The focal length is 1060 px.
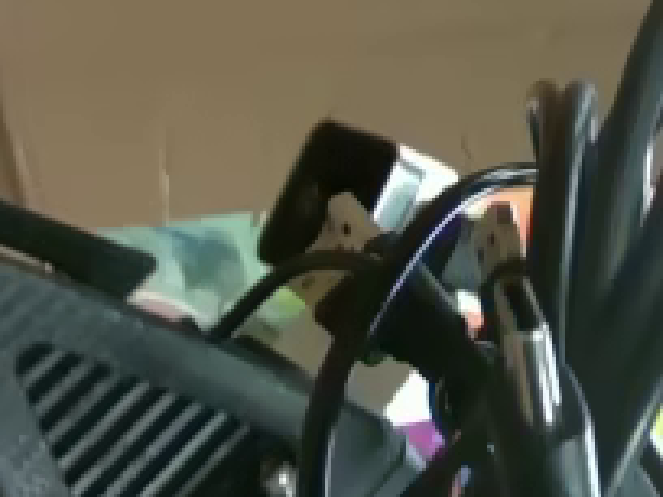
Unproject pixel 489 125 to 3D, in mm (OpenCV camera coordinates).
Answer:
(122, -95, 809)

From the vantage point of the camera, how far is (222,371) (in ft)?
0.64

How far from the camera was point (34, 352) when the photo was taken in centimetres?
18.1

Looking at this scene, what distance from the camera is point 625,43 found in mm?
775

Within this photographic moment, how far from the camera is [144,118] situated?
2.684ft

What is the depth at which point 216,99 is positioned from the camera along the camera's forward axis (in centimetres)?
80.8

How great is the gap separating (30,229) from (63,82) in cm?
54.6

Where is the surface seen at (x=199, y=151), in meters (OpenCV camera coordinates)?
(-0.094, -0.075, 0.828)

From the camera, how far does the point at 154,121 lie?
81.9 cm

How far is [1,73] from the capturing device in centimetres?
80.9

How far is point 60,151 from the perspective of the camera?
2.737ft

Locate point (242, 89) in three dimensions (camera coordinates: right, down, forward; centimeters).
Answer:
(-6.2, -11.8, 80.3)

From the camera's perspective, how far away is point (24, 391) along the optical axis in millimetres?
180
